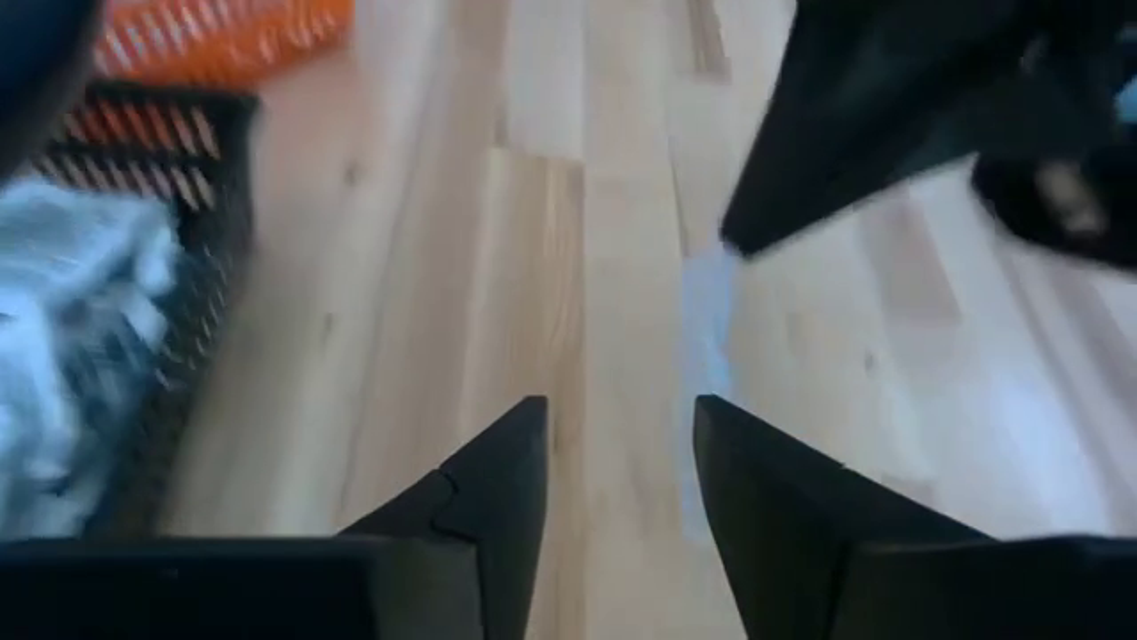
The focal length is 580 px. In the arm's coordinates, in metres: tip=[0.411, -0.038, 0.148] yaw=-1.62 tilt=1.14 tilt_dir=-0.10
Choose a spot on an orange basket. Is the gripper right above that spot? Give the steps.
Orange basket: at (206, 43)
Going straight down, the gripper lands at: (570, 605)
Error right in the image ~ -0.161 m
Error up in the image ~ 0.184 m
Image right, in the arm's axes = (cos(yaw), sin(yaw)) = (cos(-1.62), sin(-1.62)) = (-0.049, -0.999)
Image up, in the arm's axes = (-sin(yaw), cos(yaw)) = (0.999, -0.049)
Move = error right * image right + error up * image up = -0.161 * (-0.049, -0.999) + 0.184 * (0.999, -0.049) = (0.192, 0.152) m
New position = tip + move = (0.411, -0.038) + (0.192, 0.152) = (0.603, 0.114) m
Distance to move = sqrt(0.192**2 + 0.152**2) = 0.245 m
Lined up (within 0.02 m)? 0.245 >= 0.02, so no
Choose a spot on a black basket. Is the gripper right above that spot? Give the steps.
Black basket: at (151, 141)
Going straight down, the gripper lands at: (570, 605)
Error right in the image ~ -0.154 m
Error up in the image ~ 0.121 m
Image right, in the arm's axes = (cos(yaw), sin(yaw)) = (cos(-1.62), sin(-1.62)) = (-0.049, -0.999)
Image up, in the arm's axes = (-sin(yaw), cos(yaw)) = (0.999, -0.049)
Move = error right * image right + error up * image up = -0.154 * (-0.049, -0.999) + 0.121 * (0.999, -0.049) = (0.128, 0.148) m
New position = tip + move = (0.411, -0.038) + (0.128, 0.148) = (0.539, 0.110) m
Distance to move = sqrt(0.128**2 + 0.148**2) = 0.196 m
Lined up (within 0.02 m)? 0.196 >= 0.02, so no
